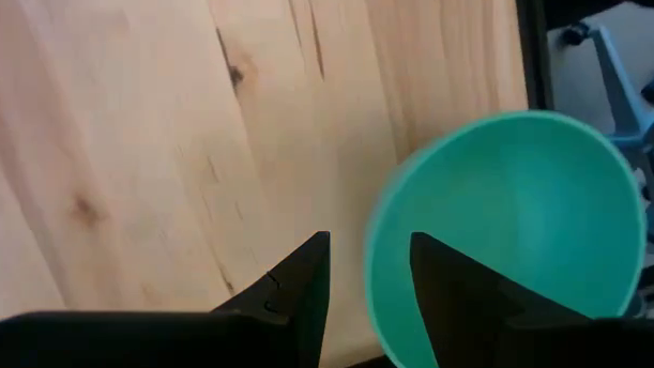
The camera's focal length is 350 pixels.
Q: what depth is point (465, 189) at
A) 230 mm
B) 451 mm
A: A
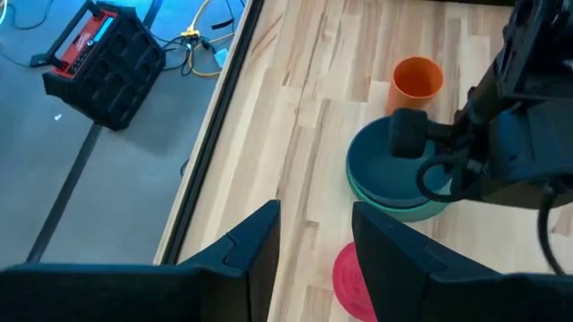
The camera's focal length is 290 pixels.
Q: what depth is point (246, 59) at
A) 196 mm
B) 633 mm
C) 353 mm
A: B
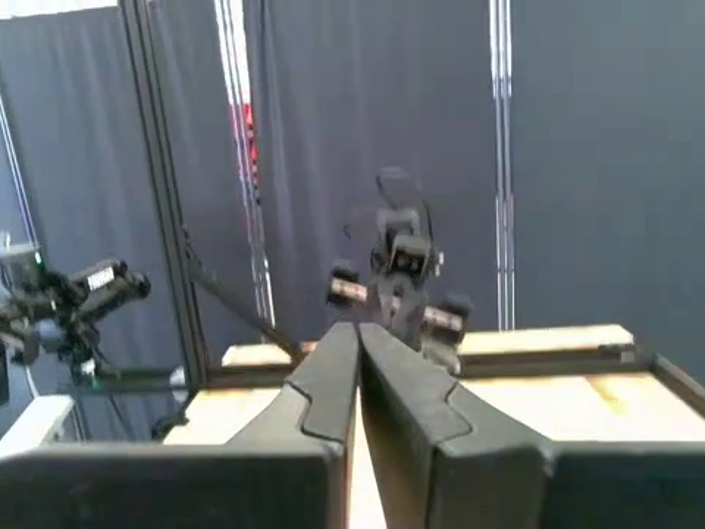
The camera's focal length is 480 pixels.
Q: what depth is point (68, 420) at
A) 4738 mm
B) 2284 mm
C) 531 mm
D) 1101 mm
A: D
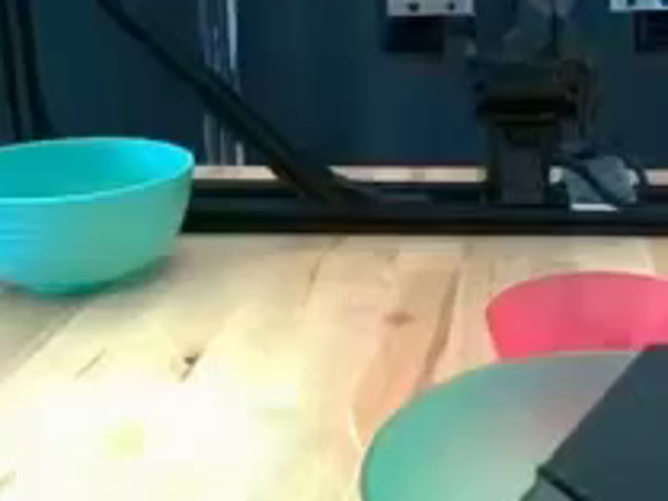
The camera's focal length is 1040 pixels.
Q: what depth is point (103, 403) at
A) 392 mm
B) 796 mm
C) 559 mm
A: C
